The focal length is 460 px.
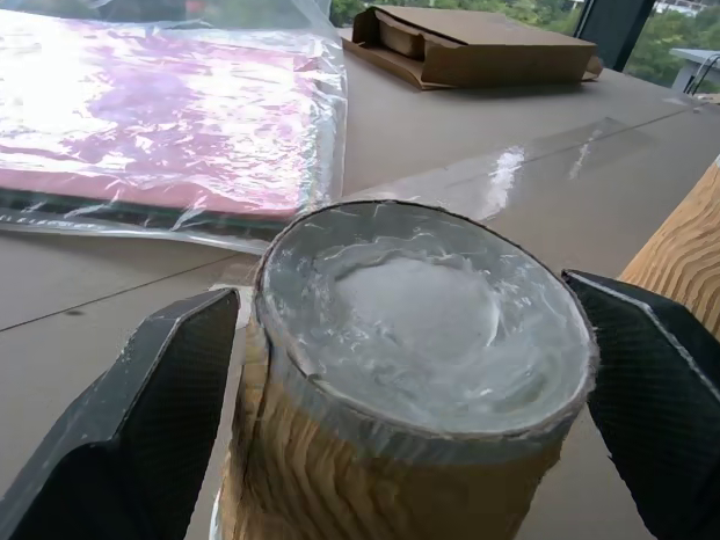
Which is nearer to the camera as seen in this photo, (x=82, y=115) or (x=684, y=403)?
(x=684, y=403)

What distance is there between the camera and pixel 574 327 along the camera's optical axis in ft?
0.234

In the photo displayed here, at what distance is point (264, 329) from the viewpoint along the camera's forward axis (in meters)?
0.063

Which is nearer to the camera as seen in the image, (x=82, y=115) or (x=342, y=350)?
(x=342, y=350)

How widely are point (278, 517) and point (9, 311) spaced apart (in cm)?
13.6

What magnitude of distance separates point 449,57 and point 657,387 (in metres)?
0.448

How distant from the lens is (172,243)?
19.5 cm

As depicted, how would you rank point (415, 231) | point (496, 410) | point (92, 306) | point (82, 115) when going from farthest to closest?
point (82, 115) > point (92, 306) > point (415, 231) > point (496, 410)

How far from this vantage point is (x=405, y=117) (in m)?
0.391

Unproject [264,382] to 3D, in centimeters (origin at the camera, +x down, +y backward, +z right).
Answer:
(1.6, -6.4, -1.3)

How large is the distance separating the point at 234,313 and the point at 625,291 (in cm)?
7.3

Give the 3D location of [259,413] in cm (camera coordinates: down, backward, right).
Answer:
(2.0, -6.5, -1.4)

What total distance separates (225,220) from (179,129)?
0.326 ft

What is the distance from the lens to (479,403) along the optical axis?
61 millimetres

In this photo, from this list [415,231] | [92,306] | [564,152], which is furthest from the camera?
[564,152]

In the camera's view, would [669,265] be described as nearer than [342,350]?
No

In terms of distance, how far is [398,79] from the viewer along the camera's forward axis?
1.578ft

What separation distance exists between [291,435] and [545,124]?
438 millimetres

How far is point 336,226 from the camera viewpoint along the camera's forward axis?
0.081 m

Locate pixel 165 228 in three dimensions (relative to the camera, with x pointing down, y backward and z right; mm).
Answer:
(-18, -200, -85)

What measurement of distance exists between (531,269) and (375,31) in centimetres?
55.3

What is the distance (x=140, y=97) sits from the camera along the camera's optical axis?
30.0cm

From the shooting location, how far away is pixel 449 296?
0.076 meters
